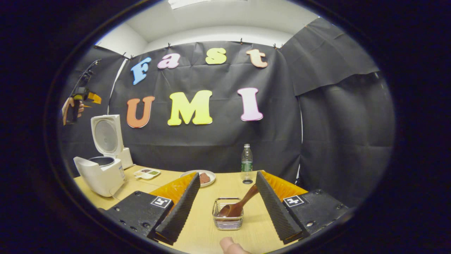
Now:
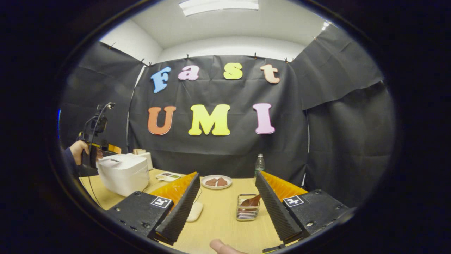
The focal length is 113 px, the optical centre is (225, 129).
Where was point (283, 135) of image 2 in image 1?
[273, 122]
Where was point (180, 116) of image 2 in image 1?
[159, 106]
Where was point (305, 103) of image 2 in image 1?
[297, 88]
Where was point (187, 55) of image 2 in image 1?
[169, 44]
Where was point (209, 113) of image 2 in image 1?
[189, 101]
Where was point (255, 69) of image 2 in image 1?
[241, 54]
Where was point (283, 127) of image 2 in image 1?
[272, 113]
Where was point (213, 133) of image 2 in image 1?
[194, 122]
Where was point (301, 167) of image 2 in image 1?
[295, 157]
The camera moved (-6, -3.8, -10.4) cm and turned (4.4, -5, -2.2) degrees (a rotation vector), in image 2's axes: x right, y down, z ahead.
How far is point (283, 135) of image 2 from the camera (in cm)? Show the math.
In image 1: (273, 122)
Lens distortion: too large to triangulate
Depth ≈ 90.2 cm
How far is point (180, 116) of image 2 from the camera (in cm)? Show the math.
In image 1: (159, 106)
Lens distortion: too large to triangulate
Depth ≈ 94.8 cm
